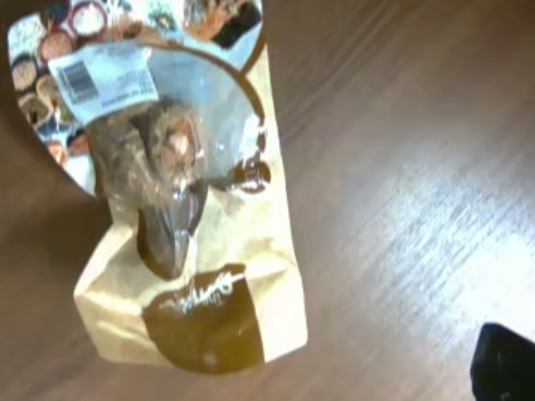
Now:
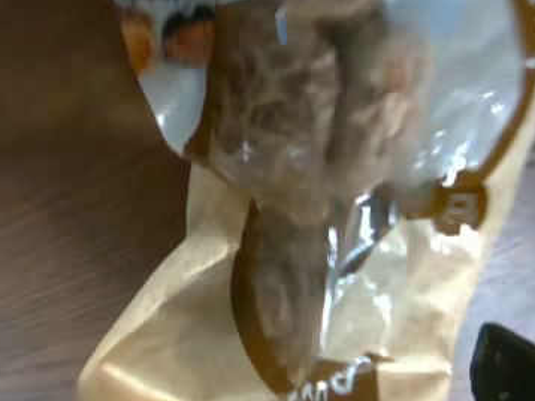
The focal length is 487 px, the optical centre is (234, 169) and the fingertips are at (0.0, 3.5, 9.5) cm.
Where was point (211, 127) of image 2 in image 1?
[101, 177]
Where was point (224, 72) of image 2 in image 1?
[97, 152]
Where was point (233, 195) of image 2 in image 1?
[127, 207]
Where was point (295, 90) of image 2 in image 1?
[121, 149]
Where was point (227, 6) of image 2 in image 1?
[87, 127]
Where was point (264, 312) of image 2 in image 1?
[155, 253]
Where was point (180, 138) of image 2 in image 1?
[90, 187]
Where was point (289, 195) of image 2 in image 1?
[142, 195]
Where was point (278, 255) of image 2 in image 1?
[153, 225]
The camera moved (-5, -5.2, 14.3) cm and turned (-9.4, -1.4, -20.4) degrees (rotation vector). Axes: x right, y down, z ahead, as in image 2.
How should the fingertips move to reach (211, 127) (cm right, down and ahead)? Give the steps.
Match in image 1: (101, 177)
Lens distortion: small
With the camera's turn undone = (101, 177) rotated by (9.4, 1.4, 20.4) degrees = (131, 53)
Disparity in x = 131 − 211 = -80 px
Pixels from centre = 131 − 234 = -103 px
Depth = (focal length × move right − pixels from centre × move ahead) / disparity = (487 × (-5) − (-103) × 14.3) / (-80) = (-2435 − (-1472.9)) / (-80) = -962.1 / (-80) = 12.0 cm
Right of the camera = (x − centre x) × depth / focal length = (211 − 234) × 12.0 / 487 = -0.6 cm
Down from the camera = (y − centre y) × depth / focal length = (127 − 169) × 12.0 / 487 = -1.0 cm
From the fingertips = (right, down, depth) − fingertips = (-0.6, -1.0, 12.0) − (0.0, 3.5, 9.5) = (-0.6, -4.5, 2.5) cm
Between the fingers? no
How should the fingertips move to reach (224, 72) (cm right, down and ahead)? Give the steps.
Match in image 1: (97, 152)
Lens distortion: small
With the camera's turn undone = (97, 152) rotated by (9.4, 1.4, 20.4) degrees = (135, 27)
Disparity in x = 135 − 224 = -89 px
Pixels from centre = 135 − 234 = -99 px
Depth = (focal length × move right − pixels from centre × move ahead) / disparity = (487 × (-5) − (-99) × 14.3) / (-89) = (-2435 − (-1415.7)) / (-89) = -1019.3 / (-89) = 11.5 cm
Right of the camera = (x − centre x) × depth / focal length = (224 − 234) × 11.5 / 487 = -0.2 cm
Down from the camera = (y − centre y) × depth / focal length = (72 − 169) × 11.5 / 487 = -2.3 cm
From the fingertips = (right, down, depth) − fingertips = (-0.2, -2.3, 11.5) − (0.0, 3.5, 9.5) = (-0.2, -5.8, 2.0) cm
Between the fingers? no
